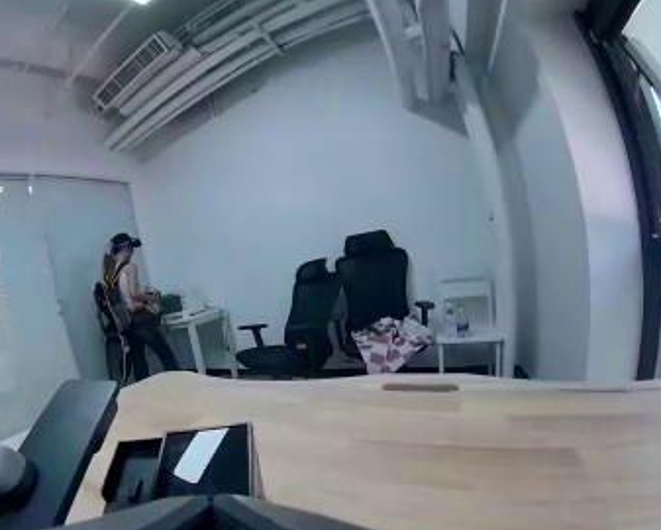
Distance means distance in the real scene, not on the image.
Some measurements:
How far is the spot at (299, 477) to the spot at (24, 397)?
about 267 cm
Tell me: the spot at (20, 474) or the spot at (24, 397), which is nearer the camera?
the spot at (20, 474)
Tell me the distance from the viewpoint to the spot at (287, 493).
about 23 cm
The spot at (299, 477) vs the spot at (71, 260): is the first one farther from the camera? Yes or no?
no
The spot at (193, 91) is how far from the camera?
about 242 cm
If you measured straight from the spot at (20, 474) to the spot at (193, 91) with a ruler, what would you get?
about 305 cm
